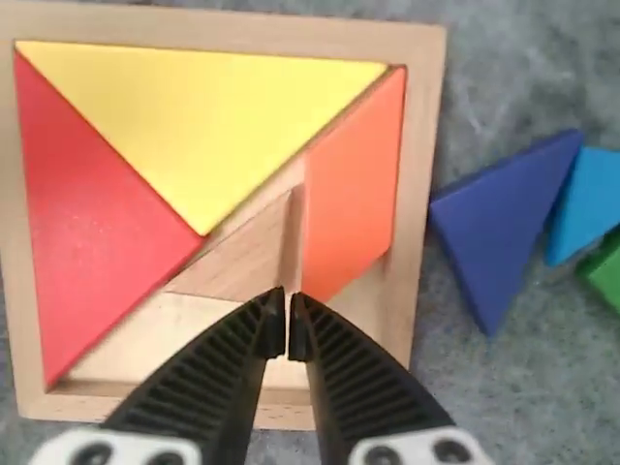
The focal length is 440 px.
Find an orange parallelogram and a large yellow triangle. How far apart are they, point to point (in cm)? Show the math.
Orange parallelogram: at (351, 189), depth ≈ 12.5 cm
Large yellow triangle: at (209, 121), depth ≈ 12.1 cm
Offset in the image plane ≈ 4.3 cm
Depth offset = 12.5 − 12.1 = 0.4 cm
Straight-line distance = √(offset in the image plane² + depth offset²) = √(4.3² + 0.4²) = 4.3 cm
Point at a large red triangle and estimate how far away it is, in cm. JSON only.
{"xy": [86, 228], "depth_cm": 12.8}
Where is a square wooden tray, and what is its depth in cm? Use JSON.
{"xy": [424, 174], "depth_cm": 12.4}
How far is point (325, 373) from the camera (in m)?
0.093
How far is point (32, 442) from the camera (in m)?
0.152
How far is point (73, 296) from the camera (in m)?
0.133
